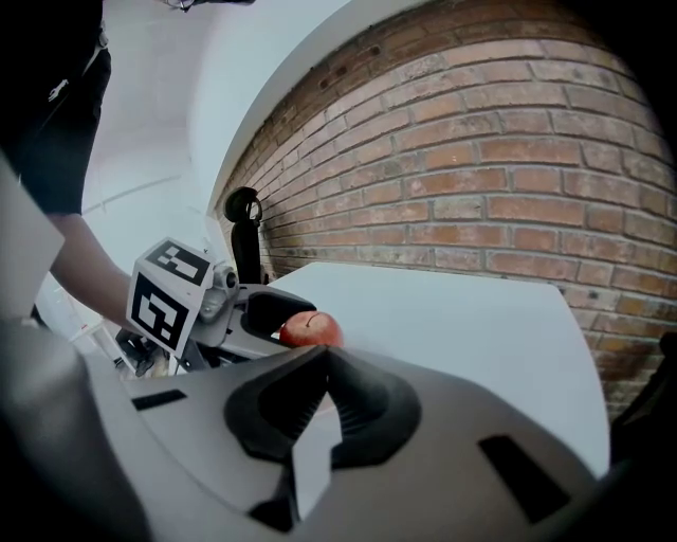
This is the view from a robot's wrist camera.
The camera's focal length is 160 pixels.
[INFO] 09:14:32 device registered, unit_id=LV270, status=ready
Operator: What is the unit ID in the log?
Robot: LV270
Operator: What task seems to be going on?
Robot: Handling an apple with grippers
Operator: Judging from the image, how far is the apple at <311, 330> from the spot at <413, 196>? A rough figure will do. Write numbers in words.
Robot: fifteen inches
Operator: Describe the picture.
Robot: A wide-angle gripper view shows a red apple by another gripper with black-and-white markers, with a white table and a brick wall behind.
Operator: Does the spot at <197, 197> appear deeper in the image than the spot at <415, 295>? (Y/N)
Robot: Y
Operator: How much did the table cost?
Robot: I can't tell the table's price from the photo.
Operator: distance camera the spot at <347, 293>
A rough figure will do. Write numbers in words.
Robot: sixteen inches
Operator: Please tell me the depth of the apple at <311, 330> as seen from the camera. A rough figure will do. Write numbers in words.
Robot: six inches
